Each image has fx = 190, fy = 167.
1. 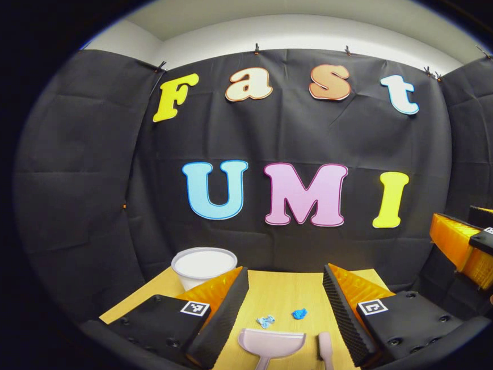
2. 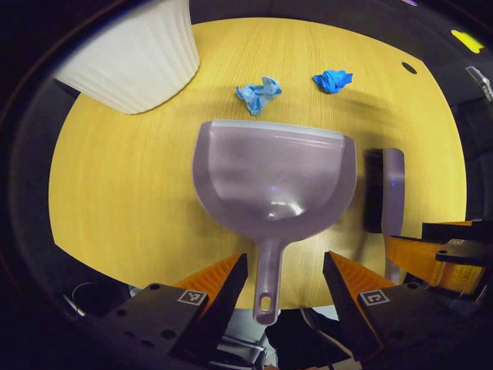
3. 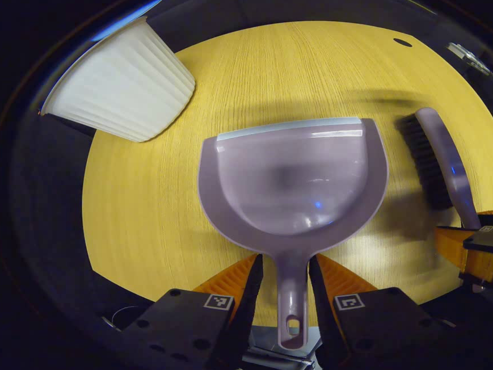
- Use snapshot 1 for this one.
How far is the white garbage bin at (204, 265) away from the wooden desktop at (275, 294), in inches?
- About 13.0in
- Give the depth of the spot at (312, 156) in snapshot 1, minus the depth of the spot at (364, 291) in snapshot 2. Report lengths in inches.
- 25.9in
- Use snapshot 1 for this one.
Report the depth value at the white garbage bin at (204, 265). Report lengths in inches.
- About 23.1in
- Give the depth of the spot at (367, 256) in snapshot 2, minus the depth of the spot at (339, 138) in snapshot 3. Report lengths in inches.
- 2.7in
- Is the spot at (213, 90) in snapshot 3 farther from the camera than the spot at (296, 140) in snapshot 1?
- No
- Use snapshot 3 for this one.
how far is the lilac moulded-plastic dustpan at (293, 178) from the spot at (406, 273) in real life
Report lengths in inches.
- About 7.0in
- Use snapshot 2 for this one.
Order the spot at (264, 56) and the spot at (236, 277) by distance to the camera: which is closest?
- The spot at (236, 277)
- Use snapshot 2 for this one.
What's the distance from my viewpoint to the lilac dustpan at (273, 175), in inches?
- About 8.6in
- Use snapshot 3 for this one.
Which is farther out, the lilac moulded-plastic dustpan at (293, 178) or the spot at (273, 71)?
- The spot at (273, 71)
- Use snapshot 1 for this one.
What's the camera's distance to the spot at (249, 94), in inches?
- About 31.6in
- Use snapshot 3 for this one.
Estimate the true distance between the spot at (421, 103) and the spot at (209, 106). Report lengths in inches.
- About 11.6in
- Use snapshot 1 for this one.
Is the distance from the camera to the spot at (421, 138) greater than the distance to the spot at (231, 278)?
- Yes
